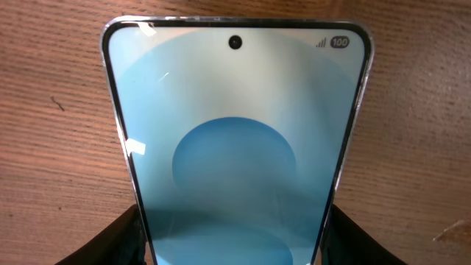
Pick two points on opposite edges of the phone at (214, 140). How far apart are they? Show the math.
Real size ≈ 6.9 cm
Endpoints: (120, 140), (348, 142)
Apparent size = √((348 − 120)² + (142 − 140)²) = 228 px
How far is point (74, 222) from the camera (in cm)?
13.1
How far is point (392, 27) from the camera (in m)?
0.083
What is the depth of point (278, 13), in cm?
8.1
